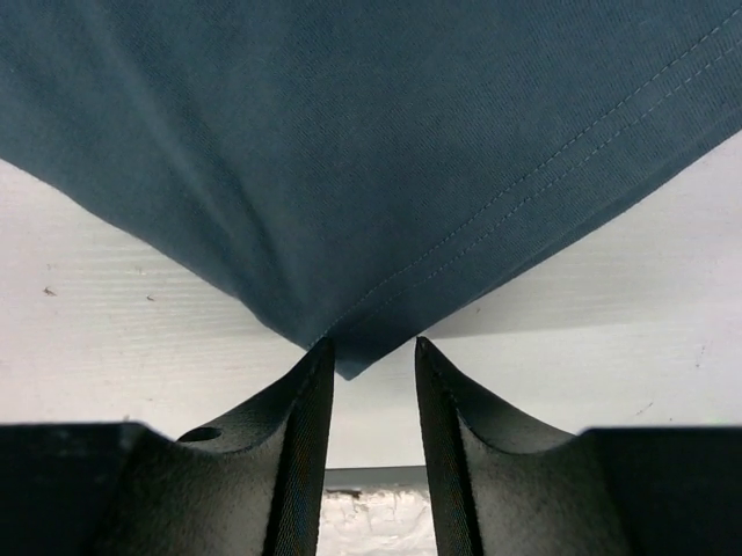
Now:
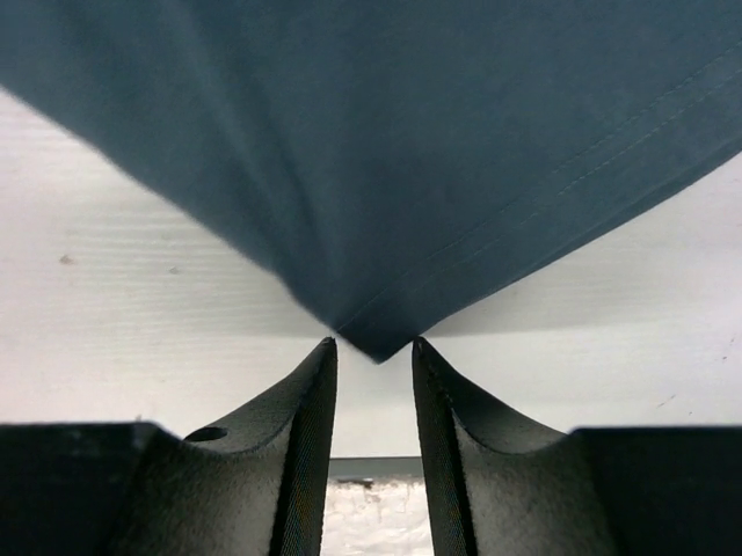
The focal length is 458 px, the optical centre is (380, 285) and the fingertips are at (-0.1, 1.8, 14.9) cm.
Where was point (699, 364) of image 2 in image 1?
[687, 362]
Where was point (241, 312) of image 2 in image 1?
[218, 334]
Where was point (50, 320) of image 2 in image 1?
[40, 347]
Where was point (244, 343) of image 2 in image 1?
[224, 363]
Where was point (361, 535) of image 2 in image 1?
[354, 543]
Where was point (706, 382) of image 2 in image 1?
[696, 381]
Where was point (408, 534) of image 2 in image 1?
[401, 541]
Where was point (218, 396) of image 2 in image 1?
[204, 412]
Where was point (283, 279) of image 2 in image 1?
[249, 306]
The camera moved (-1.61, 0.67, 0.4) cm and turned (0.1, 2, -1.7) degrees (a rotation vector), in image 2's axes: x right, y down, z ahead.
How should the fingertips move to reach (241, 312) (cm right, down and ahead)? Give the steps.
In image 1: (218, 334)
Lens distortion: small
Without the rotation = (218, 334) rotated by (-0.1, -2, 1.7) degrees = (198, 330)
Shift in x = 198 - 241 = -43 px
Pixels from centre = 198 - 380 = -182 px
Depth = (focal length · move right - pixels from centre · move ahead) / shift = (458 · (-1.61) - (-182) · 0.4) / (-43) = (-737.38 - (-72.8)) / (-43) = -664.58 / (-43) = 15.5 cm
Right of the camera = (x - centre x) · depth / focal length = (241 - 380) · 15.5 / 458 = -4.7 cm
Down from the camera = (y - centre y) · depth / focal length = (312 - 285) · 15.5 / 458 = 0.9 cm
From the fingertips = (right, down, depth) - fingertips = (-4.7, 0.9, 15.5) - (-0.1, 1.8, 14.9) = (-4.6, -0.9, 0.6) cm
Is that point where the fingertips would close? maybe
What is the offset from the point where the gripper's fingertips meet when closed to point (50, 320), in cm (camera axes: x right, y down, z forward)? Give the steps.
In image 1: (40, 347)
Lens distortion: small
Without the rotation = (40, 347) rotated by (-0.1, -2, 1.7) degrees = (13, 339)
Shift in x = 13 - 50 = -37 px
Pixels from centre = 13 - 380 = -367 px
Depth = (focal length · move right - pixels from centre · move ahead) / shift = (458 · (-1.61) - (-367) · 0.4) / (-37) = (-737.38 - (-146.8)) / (-37) = -590.58 / (-37) = 16.0 cm
Right of the camera = (x - centre x) · depth / focal length = (50 - 380) · 16.0 / 458 = -11.5 cm
Down from the camera = (y - centre y) · depth / focal length = (320 - 285) · 16.0 / 458 = 1.2 cm
From the fingertips = (right, down, depth) - fingertips = (-11.5, 1.2, 16.0) - (-0.1, 1.8, 14.9) = (-11.4, -0.6, 1.1) cm
Is that point where the fingertips would close? no
